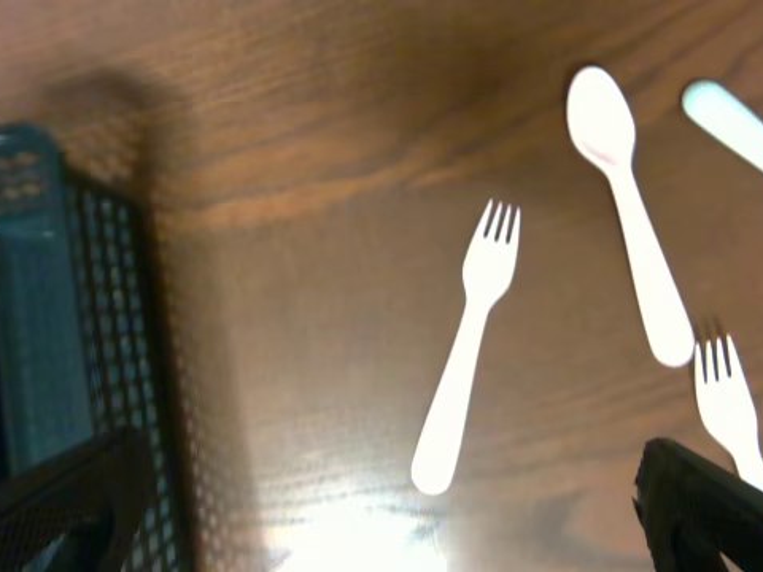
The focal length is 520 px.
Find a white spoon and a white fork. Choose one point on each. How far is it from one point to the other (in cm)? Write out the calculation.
White spoon: pixel (603, 126), depth ≈ 27.6 cm
White fork: pixel (725, 407), depth ≈ 26.5 cm
Offset in the image plane ≈ 16.0 cm
Depth offset = 27.6 − 26.5 = 1.1 cm
Distance = √(offset in the image plane² + depth offset²) = √(16.0² + 1.1²) = 16.0 cm
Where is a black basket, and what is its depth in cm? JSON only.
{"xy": [26, 364], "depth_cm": 30.5}
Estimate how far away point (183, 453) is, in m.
0.295
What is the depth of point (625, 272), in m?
0.274
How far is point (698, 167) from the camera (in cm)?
27.3
